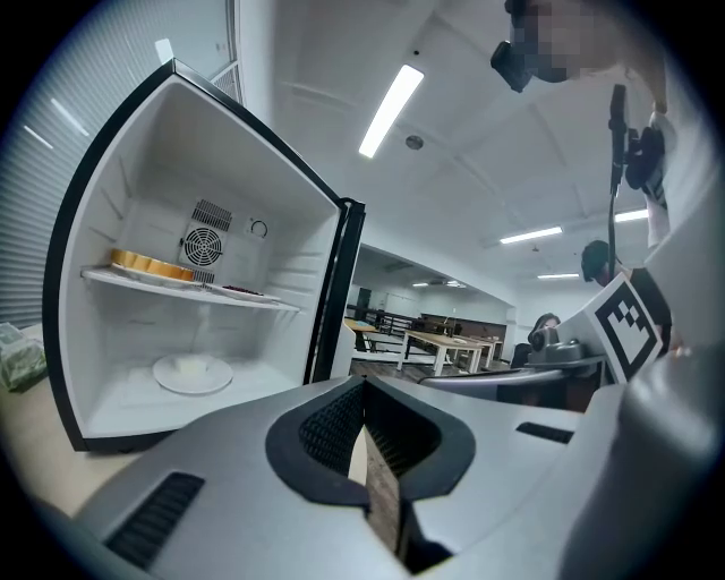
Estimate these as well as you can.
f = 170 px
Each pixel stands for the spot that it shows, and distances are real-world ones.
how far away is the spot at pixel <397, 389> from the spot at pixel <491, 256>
It comes to 470 cm.

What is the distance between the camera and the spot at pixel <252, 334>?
Estimated at 40 cm.

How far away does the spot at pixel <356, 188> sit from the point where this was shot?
Looks like 273 cm.

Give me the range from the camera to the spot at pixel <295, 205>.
Maybe 34 cm.

